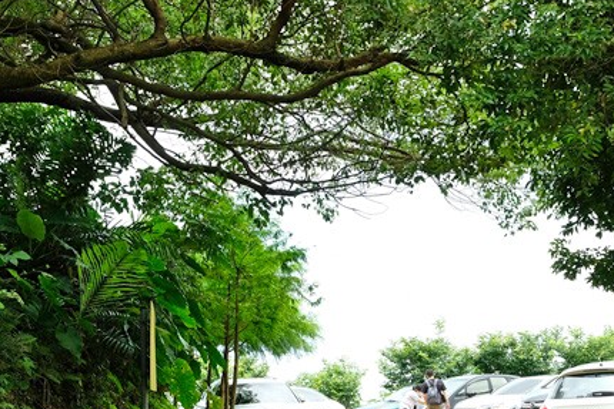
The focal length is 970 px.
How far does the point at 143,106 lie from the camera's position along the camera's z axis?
35.7ft

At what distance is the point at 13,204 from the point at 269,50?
10.6 ft

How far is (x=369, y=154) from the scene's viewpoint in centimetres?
1098

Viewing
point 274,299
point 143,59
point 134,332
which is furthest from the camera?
point 274,299

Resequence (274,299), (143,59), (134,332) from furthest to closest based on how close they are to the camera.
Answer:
(274,299) > (134,332) > (143,59)

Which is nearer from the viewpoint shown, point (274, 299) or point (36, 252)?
point (36, 252)

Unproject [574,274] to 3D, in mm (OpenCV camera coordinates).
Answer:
(3163, 844, 11687)

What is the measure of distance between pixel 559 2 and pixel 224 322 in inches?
408

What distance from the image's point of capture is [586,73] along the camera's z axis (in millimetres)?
7957

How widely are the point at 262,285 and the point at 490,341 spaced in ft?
67.9

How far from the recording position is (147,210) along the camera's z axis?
469 inches

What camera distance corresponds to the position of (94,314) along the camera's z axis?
9753 mm

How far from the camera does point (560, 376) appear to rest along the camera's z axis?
1496 cm

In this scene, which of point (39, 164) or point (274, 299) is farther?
point (274, 299)

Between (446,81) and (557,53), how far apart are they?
3.40 ft

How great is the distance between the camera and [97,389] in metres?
10.8

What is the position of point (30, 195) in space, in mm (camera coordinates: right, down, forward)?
(-3013, -91, 10494)

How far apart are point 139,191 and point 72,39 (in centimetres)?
210

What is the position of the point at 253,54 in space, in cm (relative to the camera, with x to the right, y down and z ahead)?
(-51, -139, 920)

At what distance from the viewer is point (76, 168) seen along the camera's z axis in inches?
436

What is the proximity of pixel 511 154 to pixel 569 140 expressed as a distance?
2.91 ft

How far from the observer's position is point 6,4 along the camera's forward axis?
9377 mm

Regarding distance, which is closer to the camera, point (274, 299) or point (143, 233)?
point (143, 233)
